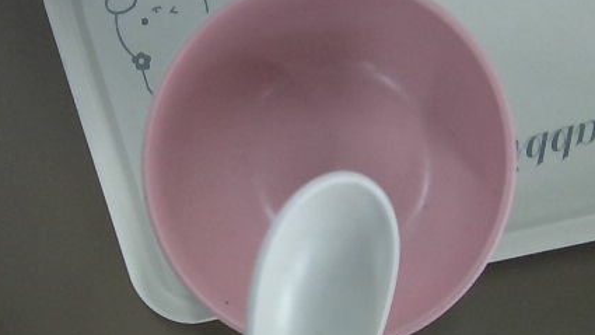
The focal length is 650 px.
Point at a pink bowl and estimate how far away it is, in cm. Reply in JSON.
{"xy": [328, 70], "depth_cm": 26.7}
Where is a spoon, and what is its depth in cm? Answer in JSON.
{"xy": [322, 288], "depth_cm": 18.7}
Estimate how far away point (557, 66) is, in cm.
30.2
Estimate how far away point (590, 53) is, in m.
0.297
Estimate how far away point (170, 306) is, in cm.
37.1
